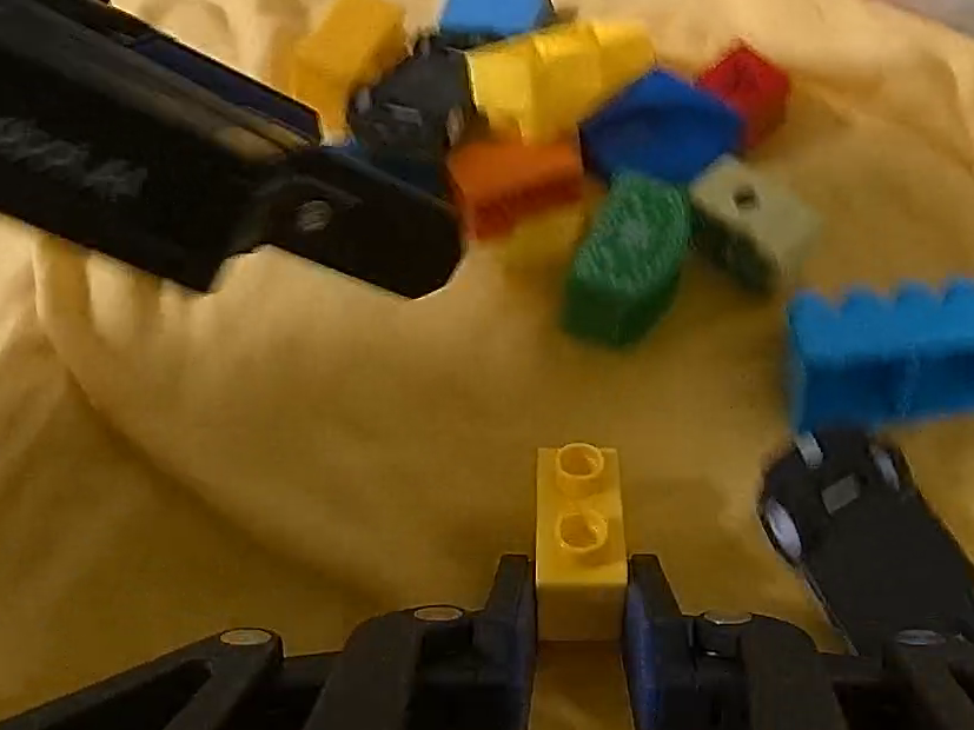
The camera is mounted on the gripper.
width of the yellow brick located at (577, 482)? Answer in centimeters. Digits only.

1.3

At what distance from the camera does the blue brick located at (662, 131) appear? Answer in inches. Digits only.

8.3

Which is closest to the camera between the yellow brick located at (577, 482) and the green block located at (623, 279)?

yellow brick

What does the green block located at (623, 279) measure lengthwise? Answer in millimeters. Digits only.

39

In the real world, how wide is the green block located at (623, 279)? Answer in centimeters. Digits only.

2.2

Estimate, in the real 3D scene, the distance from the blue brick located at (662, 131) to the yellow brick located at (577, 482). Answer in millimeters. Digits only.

113

